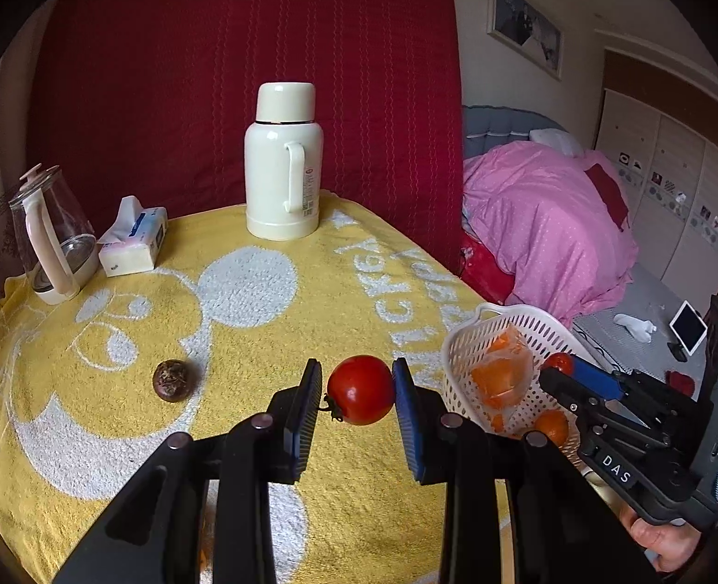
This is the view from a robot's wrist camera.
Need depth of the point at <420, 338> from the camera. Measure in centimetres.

31.3 centimetres.

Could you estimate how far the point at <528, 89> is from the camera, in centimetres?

144.4 centimetres.

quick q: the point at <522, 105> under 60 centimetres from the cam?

No.

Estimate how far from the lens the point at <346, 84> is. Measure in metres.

0.810 metres.

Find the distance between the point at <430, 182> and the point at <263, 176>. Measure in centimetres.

88.9 centimetres.

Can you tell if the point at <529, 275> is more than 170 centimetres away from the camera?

No.

